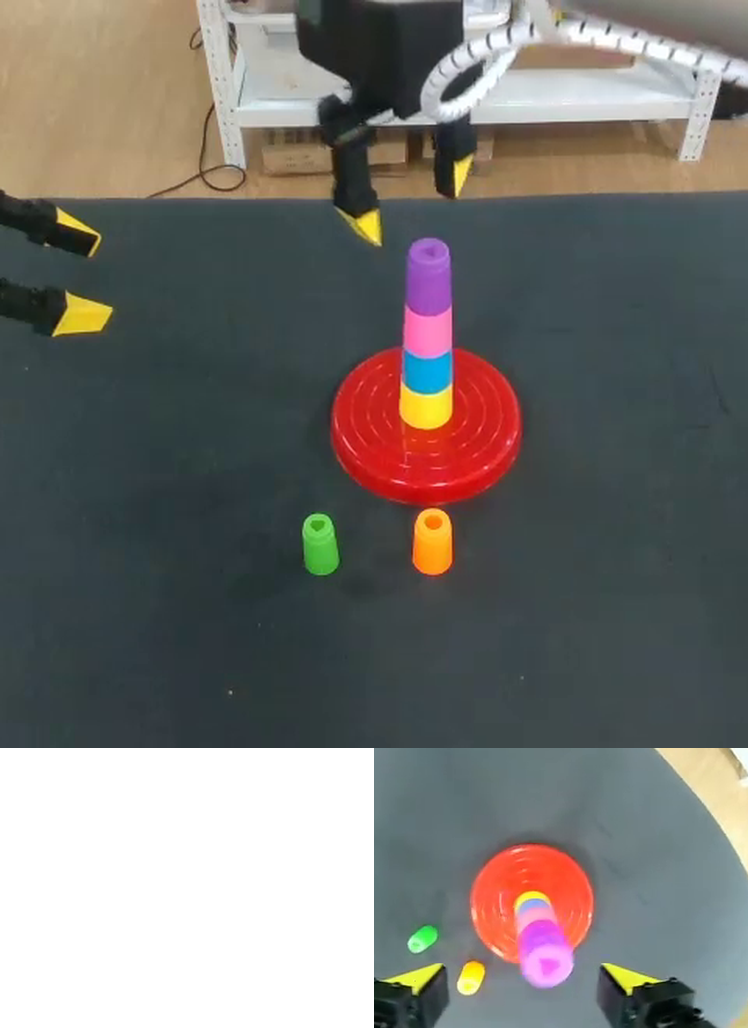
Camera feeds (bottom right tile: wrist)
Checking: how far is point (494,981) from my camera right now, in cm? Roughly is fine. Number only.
36
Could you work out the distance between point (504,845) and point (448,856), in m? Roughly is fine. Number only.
0.08
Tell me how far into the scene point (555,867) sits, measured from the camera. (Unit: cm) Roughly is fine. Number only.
33
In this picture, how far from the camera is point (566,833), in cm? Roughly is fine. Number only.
35
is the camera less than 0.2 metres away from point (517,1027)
No.
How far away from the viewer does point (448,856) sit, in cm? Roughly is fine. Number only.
32
